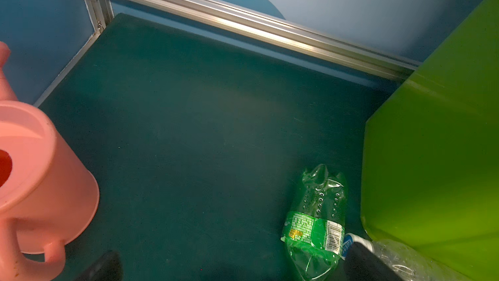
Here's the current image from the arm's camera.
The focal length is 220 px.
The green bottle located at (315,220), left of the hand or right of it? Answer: Going by the photo, right.
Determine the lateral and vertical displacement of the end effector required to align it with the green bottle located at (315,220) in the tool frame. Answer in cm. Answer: It's 10 centimetres to the right and 12 centimetres down in the gripper's frame.
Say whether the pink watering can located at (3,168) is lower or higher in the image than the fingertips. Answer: The pink watering can located at (3,168) is higher in the image.
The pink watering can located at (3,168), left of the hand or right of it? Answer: Going by the photo, left.
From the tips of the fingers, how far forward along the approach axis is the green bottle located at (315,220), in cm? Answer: It's 13 centimetres.
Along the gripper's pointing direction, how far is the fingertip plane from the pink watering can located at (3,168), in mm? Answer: Roughly 85 millimetres.
